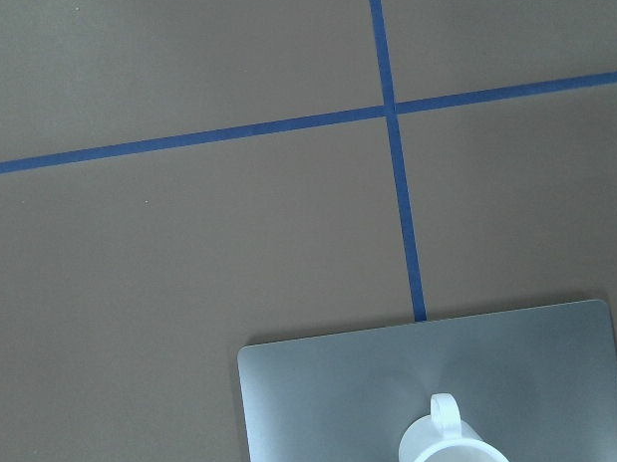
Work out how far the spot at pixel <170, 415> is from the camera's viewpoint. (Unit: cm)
~39.8 centimetres
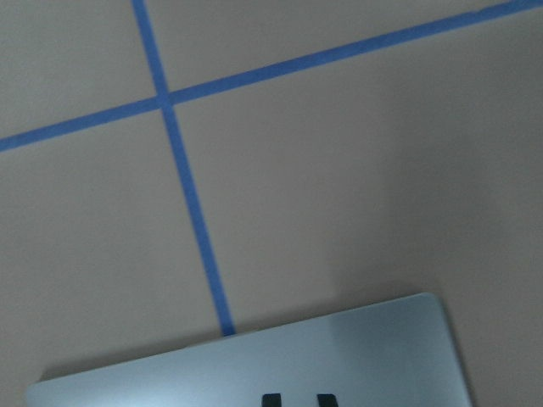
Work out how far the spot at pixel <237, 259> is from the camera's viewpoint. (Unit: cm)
~28.9 centimetres
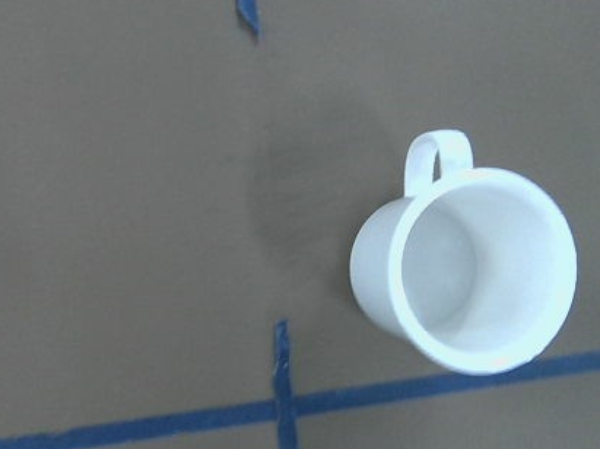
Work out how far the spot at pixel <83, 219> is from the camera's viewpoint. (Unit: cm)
~30.3 centimetres
